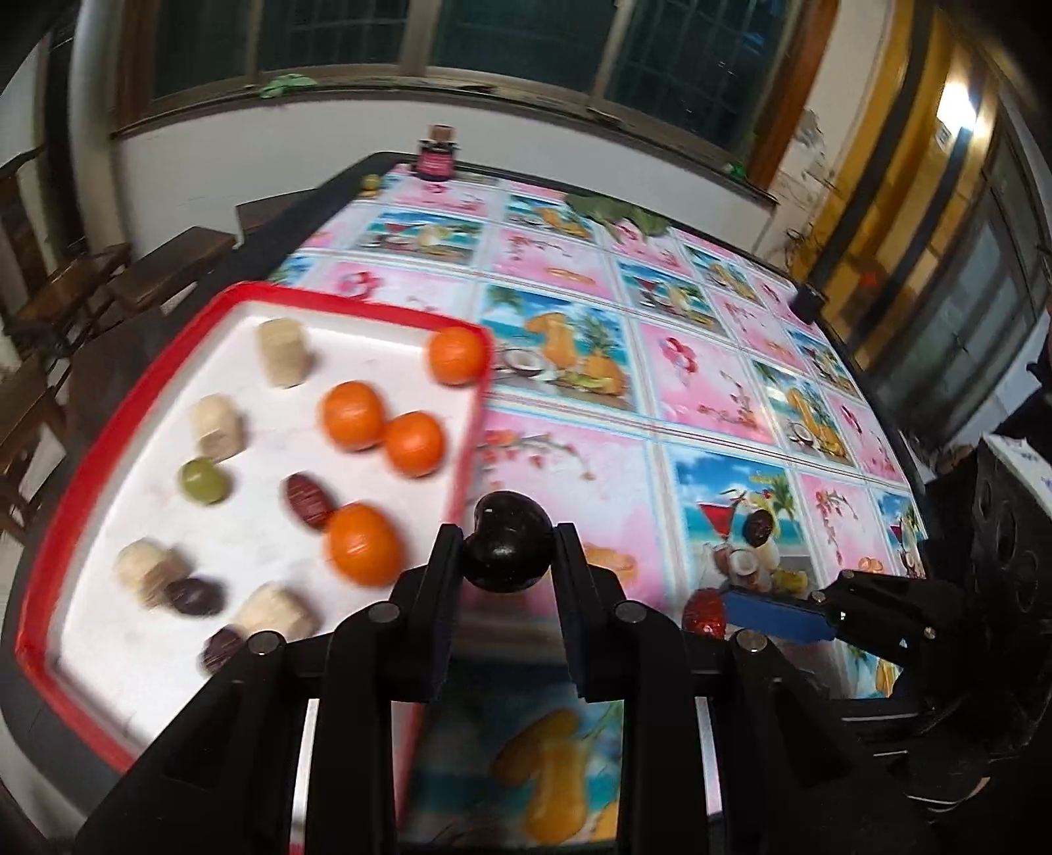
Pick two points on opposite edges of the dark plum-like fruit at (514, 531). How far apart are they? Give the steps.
Physical span ≈ 3.0 cm
Opposite edges: (494, 592), (527, 496)
Span in pixels = √((527 - 494)² + (592 - 496)²) = 102 px
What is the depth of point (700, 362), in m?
0.352
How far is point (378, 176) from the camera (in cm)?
46.9
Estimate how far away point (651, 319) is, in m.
0.378
